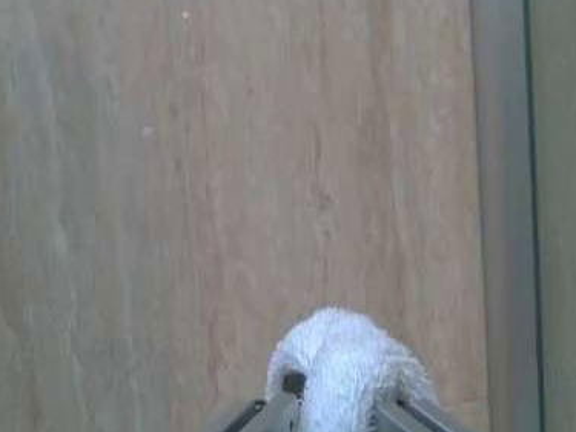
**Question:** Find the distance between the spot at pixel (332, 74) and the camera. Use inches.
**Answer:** 16.5

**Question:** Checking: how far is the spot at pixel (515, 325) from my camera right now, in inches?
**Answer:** 16.3

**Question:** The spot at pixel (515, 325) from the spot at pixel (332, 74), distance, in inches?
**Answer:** 8.6

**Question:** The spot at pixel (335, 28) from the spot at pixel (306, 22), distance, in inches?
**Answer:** 1.0

